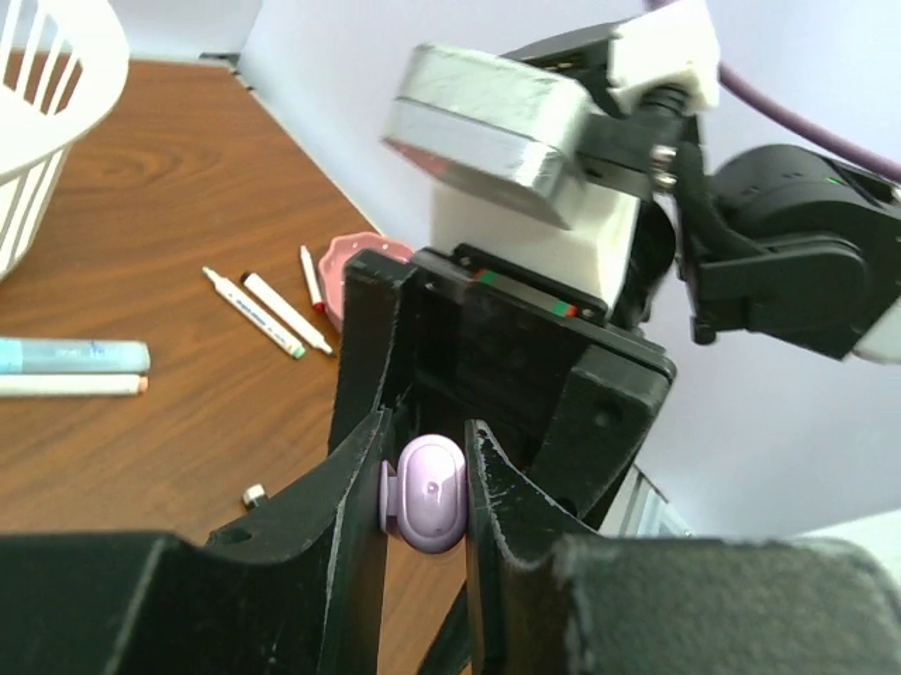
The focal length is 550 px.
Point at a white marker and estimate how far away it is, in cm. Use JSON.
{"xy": [227, 288], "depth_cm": 47.2}
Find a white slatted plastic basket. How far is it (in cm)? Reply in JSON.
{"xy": [79, 94], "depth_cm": 29.7}
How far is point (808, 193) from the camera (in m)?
0.185
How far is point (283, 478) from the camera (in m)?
0.407
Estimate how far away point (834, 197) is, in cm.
18.0
